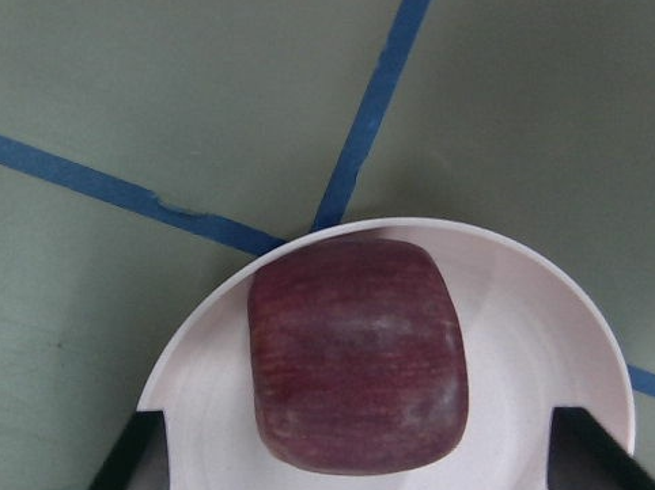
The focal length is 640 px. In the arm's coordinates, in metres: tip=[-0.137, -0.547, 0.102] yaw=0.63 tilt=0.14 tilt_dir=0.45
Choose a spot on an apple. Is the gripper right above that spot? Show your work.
Apple: at (355, 356)
Spot straight below the gripper: (345, 404)
Gap right in the picture ~ 0.004 m
Gap up in the picture ~ 0.013 m
Picture right, in the arm's axes = (cos(yaw), sin(yaw)) = (cos(0.63), sin(0.63)) = (0.808, 0.589)
Picture up, in the arm's axes = (-sin(yaw), cos(yaw)) = (-0.589, 0.808)
Move = gap right * picture right + gap up * picture up = 0.004 * (0.808, 0.589) + 0.013 * (-0.589, 0.808) = (-0.004, 0.013) m
Target = tip + move = (-0.137, -0.547) + (-0.004, 0.013) = (-0.141, -0.534) m
Distance to move = sqrt((-0.004)**2 + 0.013**2) = 0.014 m
Lined up (within 0.02 m)? 0.014 < 0.02, so yes
